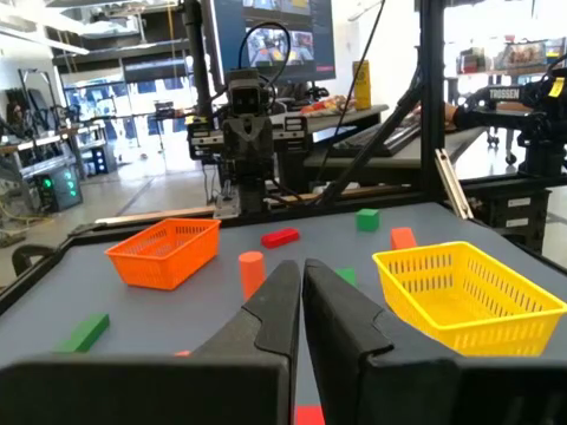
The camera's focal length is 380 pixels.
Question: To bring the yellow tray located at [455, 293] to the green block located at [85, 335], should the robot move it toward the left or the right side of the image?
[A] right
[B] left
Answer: [B]

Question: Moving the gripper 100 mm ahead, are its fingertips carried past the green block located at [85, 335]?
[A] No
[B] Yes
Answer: [A]

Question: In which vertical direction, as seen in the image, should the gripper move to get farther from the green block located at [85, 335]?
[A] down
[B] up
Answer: [B]

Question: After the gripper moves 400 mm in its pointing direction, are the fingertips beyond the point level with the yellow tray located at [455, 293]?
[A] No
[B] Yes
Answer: [B]

